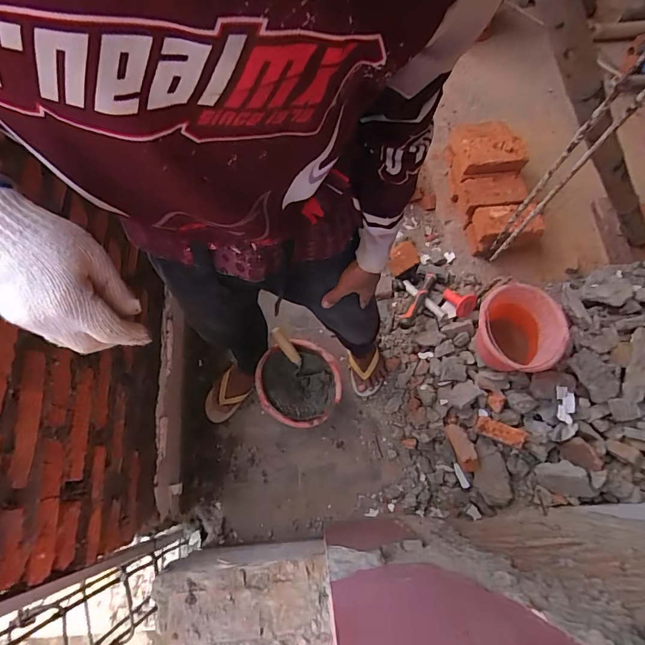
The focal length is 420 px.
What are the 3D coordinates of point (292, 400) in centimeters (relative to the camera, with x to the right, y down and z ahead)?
(-8.7, 22.9, 122.7)

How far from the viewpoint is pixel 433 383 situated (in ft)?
4.379

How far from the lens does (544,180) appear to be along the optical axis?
3.422 ft

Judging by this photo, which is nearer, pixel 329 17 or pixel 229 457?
pixel 329 17

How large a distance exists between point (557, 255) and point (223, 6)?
159.2 centimetres

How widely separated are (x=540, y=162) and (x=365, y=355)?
1.119 meters

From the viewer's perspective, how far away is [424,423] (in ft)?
4.294

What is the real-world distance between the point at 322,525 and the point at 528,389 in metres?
0.743

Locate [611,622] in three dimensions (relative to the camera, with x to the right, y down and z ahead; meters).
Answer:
(0.254, 0.264, 0.366)

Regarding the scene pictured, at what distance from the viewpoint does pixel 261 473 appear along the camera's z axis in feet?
4.260

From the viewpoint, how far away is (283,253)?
52.5 cm

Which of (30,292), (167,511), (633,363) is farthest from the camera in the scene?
(633,363)

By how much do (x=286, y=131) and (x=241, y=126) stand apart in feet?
0.112

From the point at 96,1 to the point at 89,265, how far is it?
205mm

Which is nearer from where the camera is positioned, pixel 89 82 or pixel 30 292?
pixel 89 82

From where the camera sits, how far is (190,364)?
1380mm

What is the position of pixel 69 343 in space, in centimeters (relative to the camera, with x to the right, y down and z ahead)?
(-21.5, 1.8, 35.4)

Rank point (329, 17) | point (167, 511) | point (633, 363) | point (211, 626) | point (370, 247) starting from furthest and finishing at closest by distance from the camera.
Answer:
point (633, 363)
point (167, 511)
point (211, 626)
point (370, 247)
point (329, 17)

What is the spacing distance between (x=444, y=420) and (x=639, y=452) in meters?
0.514

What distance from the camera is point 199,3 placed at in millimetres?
194

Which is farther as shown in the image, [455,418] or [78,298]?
[455,418]

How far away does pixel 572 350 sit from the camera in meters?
1.247

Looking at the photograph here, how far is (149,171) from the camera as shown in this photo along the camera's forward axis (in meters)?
0.290
